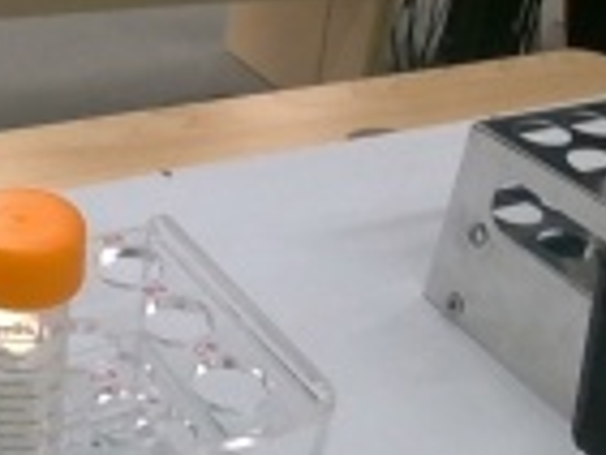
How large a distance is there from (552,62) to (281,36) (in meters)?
1.58

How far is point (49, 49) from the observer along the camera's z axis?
2.34m

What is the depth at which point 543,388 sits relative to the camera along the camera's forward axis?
1.066 ft

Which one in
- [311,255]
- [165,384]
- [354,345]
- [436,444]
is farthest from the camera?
[311,255]

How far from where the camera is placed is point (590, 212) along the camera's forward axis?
30.0 cm

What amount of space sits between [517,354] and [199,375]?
0.16 meters

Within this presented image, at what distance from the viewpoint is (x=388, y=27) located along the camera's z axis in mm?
1897

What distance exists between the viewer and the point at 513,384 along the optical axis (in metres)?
0.33

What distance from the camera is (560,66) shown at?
26.59 inches

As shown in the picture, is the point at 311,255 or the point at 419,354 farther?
the point at 311,255

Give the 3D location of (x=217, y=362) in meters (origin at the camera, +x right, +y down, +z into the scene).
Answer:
(-0.019, 0.030, 0.204)

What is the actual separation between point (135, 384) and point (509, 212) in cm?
17.9

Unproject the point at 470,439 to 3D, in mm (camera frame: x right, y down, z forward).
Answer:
(52, 68, 302)

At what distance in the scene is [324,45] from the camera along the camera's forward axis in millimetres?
1977

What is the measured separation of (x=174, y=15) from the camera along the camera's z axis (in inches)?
105.12

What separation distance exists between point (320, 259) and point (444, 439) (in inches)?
4.05

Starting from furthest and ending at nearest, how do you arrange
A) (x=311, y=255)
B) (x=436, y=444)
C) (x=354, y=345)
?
1. (x=311, y=255)
2. (x=354, y=345)
3. (x=436, y=444)

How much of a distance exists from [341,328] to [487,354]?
0.171 feet

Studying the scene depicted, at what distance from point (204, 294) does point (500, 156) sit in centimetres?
14.1

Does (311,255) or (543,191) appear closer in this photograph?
(543,191)

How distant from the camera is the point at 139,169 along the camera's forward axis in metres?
0.46

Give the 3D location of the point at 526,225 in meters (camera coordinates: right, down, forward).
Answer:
(0.074, 0.000, 0.331)
